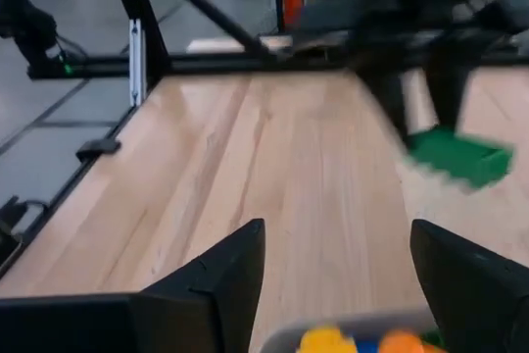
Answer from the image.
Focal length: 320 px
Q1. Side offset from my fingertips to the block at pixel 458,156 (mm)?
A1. right 96 mm

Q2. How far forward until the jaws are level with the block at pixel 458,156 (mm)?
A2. 122 mm

